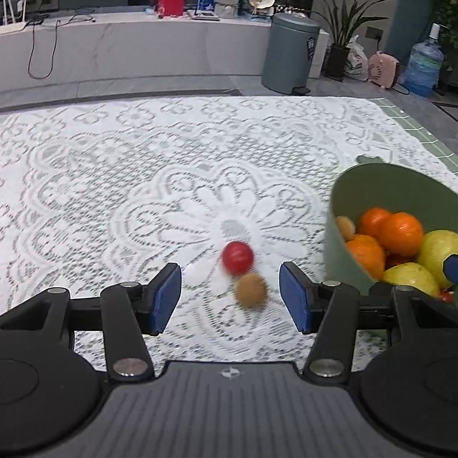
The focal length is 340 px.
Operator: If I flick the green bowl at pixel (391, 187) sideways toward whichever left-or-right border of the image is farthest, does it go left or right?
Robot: Left.
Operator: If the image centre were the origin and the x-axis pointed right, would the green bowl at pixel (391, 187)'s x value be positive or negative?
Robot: Positive.
